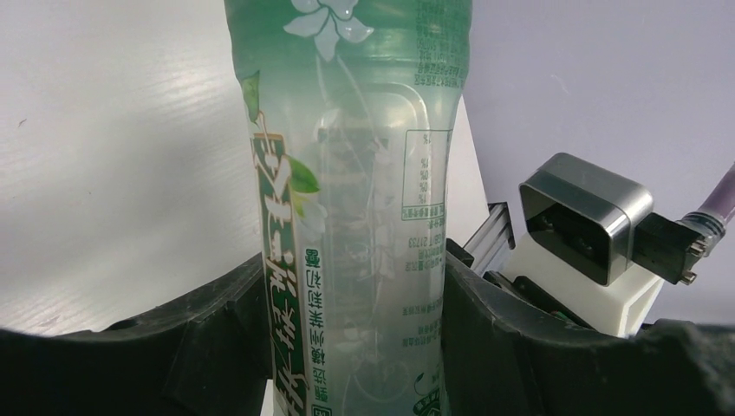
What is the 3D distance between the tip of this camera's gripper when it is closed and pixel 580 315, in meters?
0.150

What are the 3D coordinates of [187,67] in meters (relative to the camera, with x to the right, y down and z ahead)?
(-0.131, -0.103, 0.263)

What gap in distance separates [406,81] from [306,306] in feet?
0.190

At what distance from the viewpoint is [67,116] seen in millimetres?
213

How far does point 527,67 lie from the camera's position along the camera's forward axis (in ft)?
1.777

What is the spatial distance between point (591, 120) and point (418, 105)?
0.551m

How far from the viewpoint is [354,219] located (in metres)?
0.087

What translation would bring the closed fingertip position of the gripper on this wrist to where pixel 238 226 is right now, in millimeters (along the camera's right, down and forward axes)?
(-99, -5, 143)

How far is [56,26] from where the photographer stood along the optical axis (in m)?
0.210

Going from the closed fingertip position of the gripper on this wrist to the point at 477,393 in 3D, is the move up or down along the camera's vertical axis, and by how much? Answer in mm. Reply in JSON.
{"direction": "down", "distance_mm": 23}

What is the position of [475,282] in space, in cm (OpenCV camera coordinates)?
(2.8, 1.9, 10.3)

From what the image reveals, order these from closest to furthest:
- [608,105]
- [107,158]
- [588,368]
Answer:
[588,368]
[107,158]
[608,105]

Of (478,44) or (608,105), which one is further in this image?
(478,44)

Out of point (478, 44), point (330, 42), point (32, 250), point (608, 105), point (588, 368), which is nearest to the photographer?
point (588, 368)

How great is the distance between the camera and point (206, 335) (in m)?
0.074

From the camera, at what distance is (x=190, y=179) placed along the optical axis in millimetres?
264

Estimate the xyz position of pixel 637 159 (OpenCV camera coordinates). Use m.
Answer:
(0.371, -0.075, 0.522)

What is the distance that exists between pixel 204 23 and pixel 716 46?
542 mm

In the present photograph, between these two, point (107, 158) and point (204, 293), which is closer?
point (204, 293)

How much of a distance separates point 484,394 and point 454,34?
0.076m

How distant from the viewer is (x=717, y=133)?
462 mm

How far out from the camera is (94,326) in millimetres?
222

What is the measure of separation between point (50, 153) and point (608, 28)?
0.584m

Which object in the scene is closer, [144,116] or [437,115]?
[437,115]

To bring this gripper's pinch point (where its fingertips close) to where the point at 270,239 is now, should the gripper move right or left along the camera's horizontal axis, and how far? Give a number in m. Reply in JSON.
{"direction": "left", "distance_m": 0.021}

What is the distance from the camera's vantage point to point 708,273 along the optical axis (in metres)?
0.543

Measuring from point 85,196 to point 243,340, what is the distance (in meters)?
0.190
